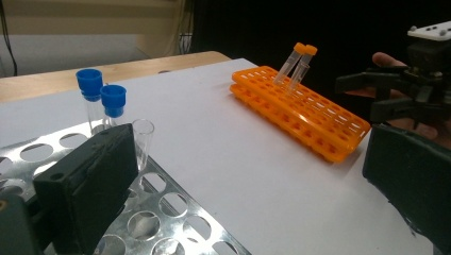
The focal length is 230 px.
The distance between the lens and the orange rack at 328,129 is 36.2 centimetres.
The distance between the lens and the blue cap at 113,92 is 15.9 centimetres.
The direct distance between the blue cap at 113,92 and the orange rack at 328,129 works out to 31.4 centimetres.
